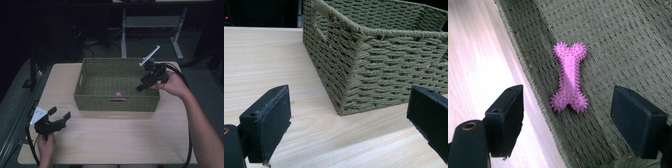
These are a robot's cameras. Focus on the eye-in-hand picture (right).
The estimated depth of the surface at [501, 56] from the camera is 0.30 metres.
From the lens, the pink spiky bone-shaped rubber toy at [569, 77] is about 0.24 metres away.
From the lens, the surface at [577, 91] is about 0.24 metres away.
